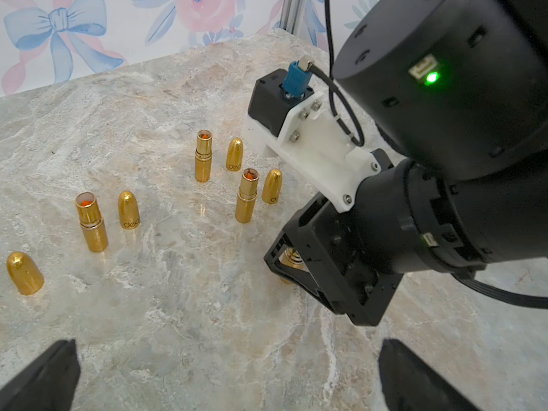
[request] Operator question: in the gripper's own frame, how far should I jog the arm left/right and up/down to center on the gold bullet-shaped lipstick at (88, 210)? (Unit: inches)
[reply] To line the gripper up with the gold bullet-shaped lipstick at (88, 210) in its own frame, it should move 4.7 inches left and 2.4 inches down.
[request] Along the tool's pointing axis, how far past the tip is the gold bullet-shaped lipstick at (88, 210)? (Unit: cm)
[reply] About 16.3 centimetres along the axis.
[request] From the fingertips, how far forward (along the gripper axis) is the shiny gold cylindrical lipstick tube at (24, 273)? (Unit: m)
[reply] The shiny gold cylindrical lipstick tube at (24, 273): 0.130 metres.
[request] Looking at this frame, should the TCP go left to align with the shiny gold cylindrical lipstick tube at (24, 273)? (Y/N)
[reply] Y
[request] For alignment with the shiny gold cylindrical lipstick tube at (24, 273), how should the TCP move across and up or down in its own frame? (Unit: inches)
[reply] To center the shiny gold cylindrical lipstick tube at (24, 273) on the tool axis, the gripper moves 6.4 inches left and 3.8 inches down.
